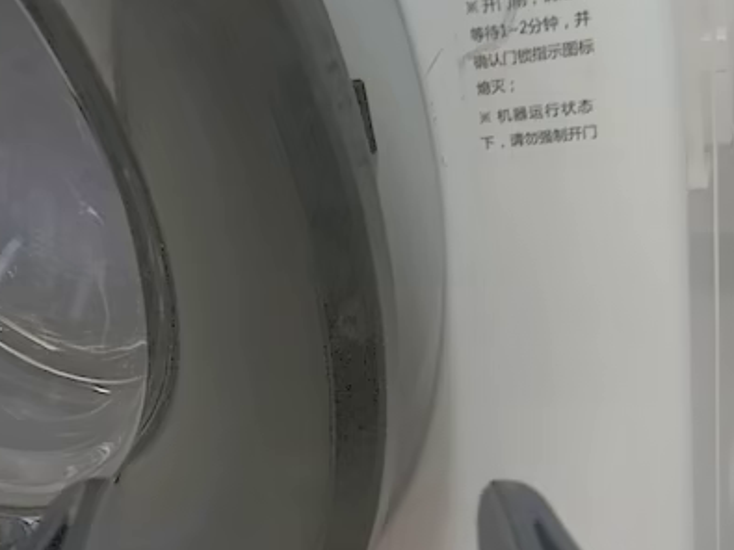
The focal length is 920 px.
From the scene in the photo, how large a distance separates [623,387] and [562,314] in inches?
1.02

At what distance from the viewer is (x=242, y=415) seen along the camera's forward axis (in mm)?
253

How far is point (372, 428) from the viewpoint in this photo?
0.776 ft

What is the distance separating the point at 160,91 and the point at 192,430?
10.4cm

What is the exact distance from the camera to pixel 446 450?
279 mm

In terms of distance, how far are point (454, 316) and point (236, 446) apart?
0.238 feet

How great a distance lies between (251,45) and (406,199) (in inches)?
2.06

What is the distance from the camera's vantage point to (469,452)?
276 millimetres

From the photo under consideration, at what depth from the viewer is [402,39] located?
0.22 meters

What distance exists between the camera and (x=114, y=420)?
1.195ft

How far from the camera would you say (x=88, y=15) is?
20.9 cm

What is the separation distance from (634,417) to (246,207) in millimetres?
118

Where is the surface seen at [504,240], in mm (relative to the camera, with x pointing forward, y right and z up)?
(239, 34, 9)

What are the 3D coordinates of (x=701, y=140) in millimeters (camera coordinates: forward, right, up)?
(227, 78, 31)

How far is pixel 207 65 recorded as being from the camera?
0.20 meters

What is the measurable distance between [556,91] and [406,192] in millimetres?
40

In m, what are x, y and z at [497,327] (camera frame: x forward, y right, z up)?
(0.252, 0.035, -0.014)

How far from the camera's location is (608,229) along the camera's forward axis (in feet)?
0.75
